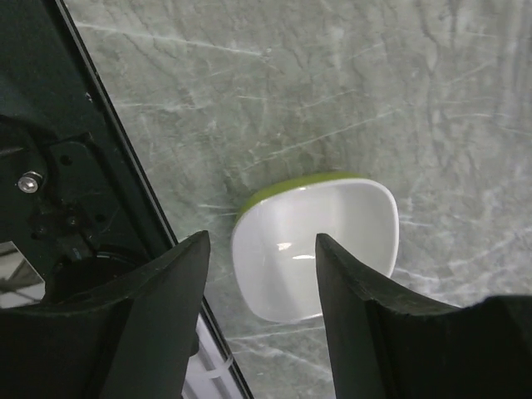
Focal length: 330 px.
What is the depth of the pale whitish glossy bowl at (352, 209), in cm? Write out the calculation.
Physical size ≈ 10.2 cm
Opposite edges: (234, 269), (398, 230)
Size in pixels = √((398 − 234)² + (269 − 230)²) = 169 px
Distance from the camera = focal length × physical size / size in pixels = 330 × 10.2 / 169 = 19.9 cm
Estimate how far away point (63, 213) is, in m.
0.199
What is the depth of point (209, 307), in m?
0.270
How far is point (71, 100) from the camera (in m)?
0.173
